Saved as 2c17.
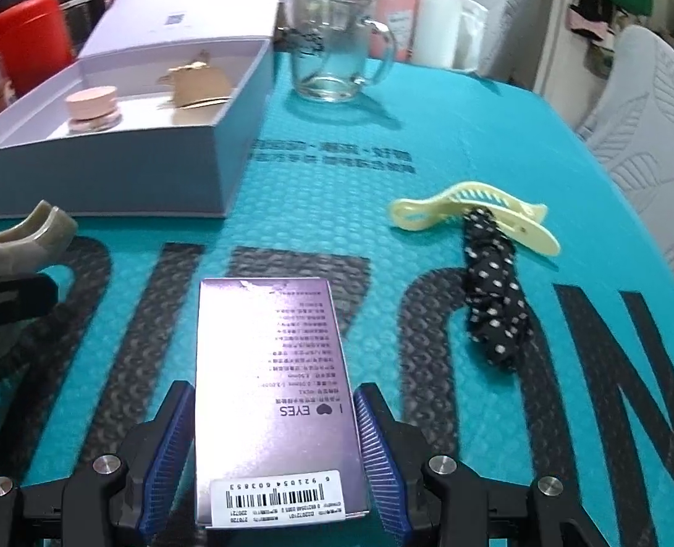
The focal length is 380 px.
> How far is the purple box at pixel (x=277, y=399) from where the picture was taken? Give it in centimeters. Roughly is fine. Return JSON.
{"estimate_cm": 11}
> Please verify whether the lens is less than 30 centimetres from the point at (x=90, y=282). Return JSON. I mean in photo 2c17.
{"estimate": true}
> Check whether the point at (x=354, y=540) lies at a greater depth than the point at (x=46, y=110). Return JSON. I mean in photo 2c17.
{"estimate": false}
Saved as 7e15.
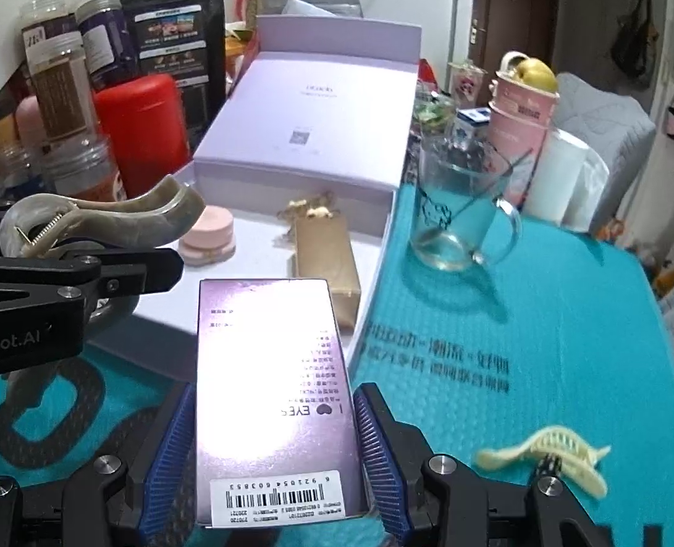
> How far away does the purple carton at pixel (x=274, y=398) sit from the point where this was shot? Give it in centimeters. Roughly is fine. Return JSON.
{"estimate_cm": 11}
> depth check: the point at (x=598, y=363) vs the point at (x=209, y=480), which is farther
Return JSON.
{"estimate": "point at (x=598, y=363)"}
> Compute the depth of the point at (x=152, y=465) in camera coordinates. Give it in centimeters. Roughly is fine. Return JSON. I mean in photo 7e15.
{"estimate_cm": 7}
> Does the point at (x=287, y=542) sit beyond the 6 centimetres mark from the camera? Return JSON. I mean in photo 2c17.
{"estimate": true}
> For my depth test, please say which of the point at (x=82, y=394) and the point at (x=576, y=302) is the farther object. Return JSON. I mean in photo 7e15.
{"estimate": "point at (x=576, y=302)"}
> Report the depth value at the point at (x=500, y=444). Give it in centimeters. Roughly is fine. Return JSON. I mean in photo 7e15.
{"estimate_cm": 22}
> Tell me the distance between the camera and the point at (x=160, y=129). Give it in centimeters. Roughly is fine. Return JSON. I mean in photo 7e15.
{"estimate_cm": 35}
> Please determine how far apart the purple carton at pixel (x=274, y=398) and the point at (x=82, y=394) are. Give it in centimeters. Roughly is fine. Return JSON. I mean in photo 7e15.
{"estimate_cm": 19}
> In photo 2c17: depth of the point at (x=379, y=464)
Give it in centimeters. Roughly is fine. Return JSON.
{"estimate_cm": 9}
